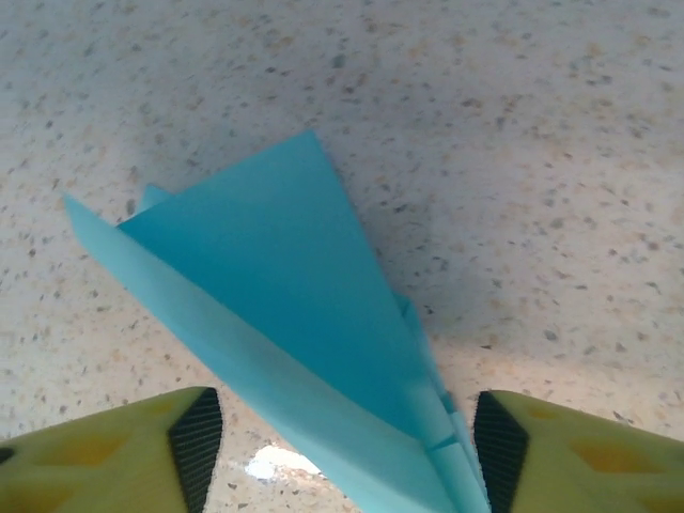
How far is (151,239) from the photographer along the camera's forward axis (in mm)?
135

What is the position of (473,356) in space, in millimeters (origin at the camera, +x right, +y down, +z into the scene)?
(42, 32, 133)

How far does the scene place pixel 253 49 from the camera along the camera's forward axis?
135 millimetres

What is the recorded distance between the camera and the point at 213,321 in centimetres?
12.7

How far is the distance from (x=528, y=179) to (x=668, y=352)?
6.9cm

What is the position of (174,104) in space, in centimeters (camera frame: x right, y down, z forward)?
(-5.6, -5.1, 13.9)

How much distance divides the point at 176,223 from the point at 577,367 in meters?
0.134

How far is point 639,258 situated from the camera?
12.6 centimetres

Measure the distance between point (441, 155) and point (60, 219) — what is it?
133 mm

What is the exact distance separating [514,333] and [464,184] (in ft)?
0.164

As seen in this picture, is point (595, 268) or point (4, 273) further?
point (4, 273)

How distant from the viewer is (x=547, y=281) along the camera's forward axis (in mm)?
130

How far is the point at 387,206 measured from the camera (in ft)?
0.438

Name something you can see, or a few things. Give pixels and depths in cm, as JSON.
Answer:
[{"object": "paper plane", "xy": [290, 290], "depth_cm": 12.7}]

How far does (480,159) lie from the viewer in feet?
0.426

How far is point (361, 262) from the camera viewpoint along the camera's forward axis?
0.430 feet

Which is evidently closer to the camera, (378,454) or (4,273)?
(378,454)
